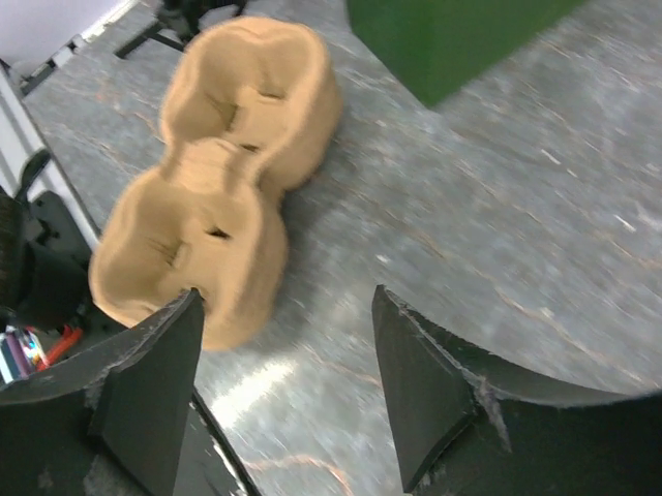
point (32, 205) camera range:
14.8 inches
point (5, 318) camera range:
10.5 inches
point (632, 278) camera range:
11.2 inches
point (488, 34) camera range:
12.0 inches
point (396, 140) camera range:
13.4 inches
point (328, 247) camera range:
12.8 inches
